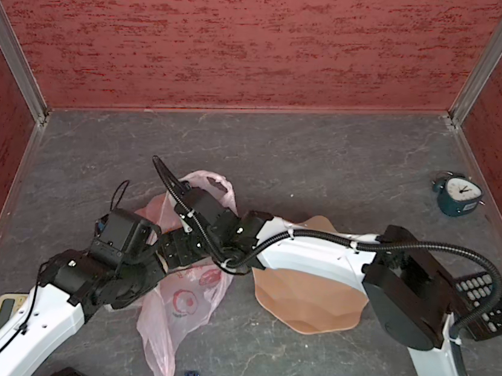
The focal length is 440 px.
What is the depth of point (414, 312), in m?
0.50
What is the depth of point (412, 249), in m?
0.53
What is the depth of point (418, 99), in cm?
124.8
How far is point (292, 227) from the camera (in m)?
0.62
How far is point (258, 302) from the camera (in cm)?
82.7
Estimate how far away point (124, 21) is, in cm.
104.6
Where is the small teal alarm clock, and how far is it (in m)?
(458, 195), 1.018 m
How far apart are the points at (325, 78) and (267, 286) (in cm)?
59.2
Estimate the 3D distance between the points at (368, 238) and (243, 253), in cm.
19.3
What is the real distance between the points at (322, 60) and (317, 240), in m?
0.67
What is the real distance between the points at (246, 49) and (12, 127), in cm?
63.7
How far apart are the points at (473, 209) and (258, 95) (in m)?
0.61
